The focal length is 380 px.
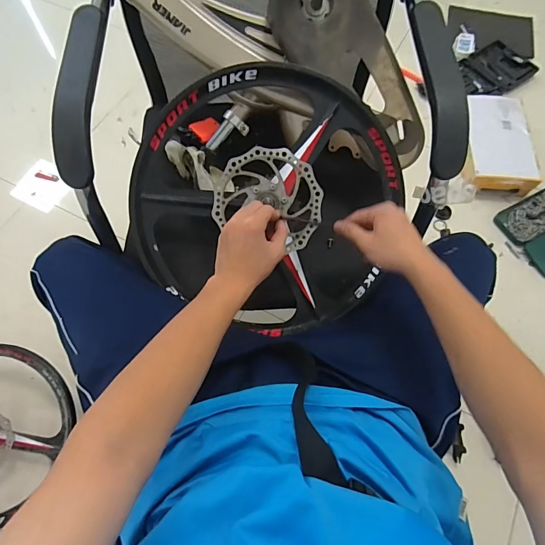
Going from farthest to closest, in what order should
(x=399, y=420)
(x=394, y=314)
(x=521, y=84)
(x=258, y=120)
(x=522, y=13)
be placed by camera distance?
(x=522, y=13) → (x=521, y=84) → (x=258, y=120) → (x=394, y=314) → (x=399, y=420)

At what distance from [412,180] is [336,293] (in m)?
0.221

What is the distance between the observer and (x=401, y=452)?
0.408m

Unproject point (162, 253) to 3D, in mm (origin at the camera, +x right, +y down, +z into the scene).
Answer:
(-176, -30, 595)

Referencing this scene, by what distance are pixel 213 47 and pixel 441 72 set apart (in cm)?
34.4

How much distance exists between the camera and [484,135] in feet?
4.135

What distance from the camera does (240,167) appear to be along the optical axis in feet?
1.746

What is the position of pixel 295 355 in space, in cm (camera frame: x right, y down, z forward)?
(2.9, 10.5, 47.0)

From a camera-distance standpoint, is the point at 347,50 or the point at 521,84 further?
the point at 521,84

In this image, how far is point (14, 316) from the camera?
108.4 cm

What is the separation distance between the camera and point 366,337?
0.569 m

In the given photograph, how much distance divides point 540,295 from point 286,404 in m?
1.039

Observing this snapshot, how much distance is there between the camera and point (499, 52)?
1.484 meters

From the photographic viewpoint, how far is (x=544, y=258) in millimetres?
1133

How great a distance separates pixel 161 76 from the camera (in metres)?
0.750

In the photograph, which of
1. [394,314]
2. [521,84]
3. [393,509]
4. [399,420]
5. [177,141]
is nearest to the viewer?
[393,509]

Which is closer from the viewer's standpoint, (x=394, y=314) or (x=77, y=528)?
(x=77, y=528)

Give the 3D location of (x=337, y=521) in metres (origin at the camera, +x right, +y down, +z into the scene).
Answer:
(0.050, 0.193, 0.284)

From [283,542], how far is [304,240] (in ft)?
1.207

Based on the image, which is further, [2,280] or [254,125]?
[2,280]

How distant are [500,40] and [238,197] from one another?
1.555 m

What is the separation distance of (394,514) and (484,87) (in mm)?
1553

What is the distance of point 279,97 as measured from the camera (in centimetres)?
60.9
